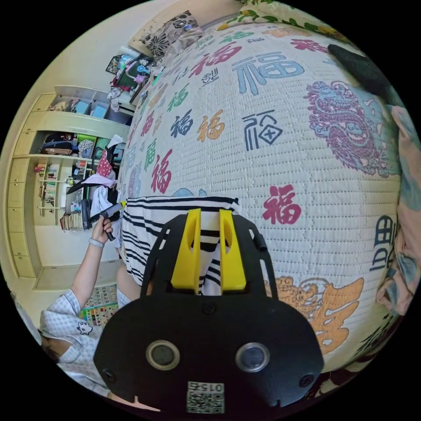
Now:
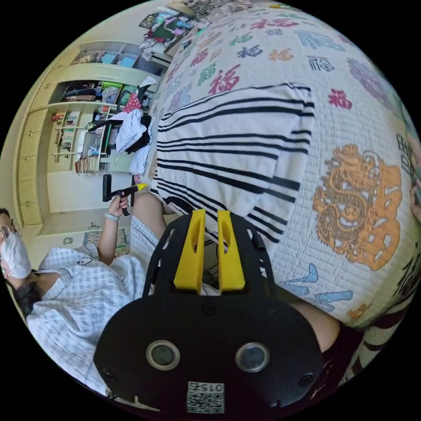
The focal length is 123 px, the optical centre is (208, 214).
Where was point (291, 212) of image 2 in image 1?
hidden
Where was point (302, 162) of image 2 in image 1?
hidden
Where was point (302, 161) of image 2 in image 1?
hidden
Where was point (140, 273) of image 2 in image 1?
hidden
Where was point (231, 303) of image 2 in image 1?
on the gripper
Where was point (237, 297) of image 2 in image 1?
on the gripper
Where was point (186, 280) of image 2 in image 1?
on the gripper
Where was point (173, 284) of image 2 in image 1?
on the gripper
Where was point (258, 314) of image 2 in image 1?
on the gripper
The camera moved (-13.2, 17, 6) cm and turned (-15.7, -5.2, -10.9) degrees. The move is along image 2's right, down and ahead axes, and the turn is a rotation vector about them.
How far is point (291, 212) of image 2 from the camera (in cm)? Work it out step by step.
Match in image 1: hidden, so can't triangulate
Depth by eye ~ 18.9 cm
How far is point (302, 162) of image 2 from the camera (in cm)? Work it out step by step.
Match in image 1: hidden, so can't triangulate
Depth by eye ~ 16.6 cm
